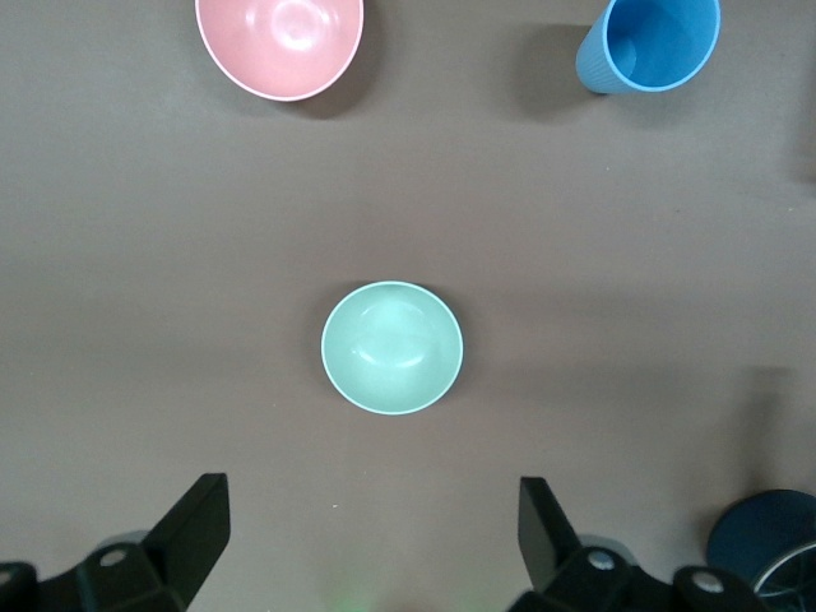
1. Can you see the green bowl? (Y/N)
Y.
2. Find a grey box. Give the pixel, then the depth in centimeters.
Grey box not visible.
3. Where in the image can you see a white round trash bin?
White round trash bin not visible.
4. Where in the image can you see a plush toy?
Plush toy not found.
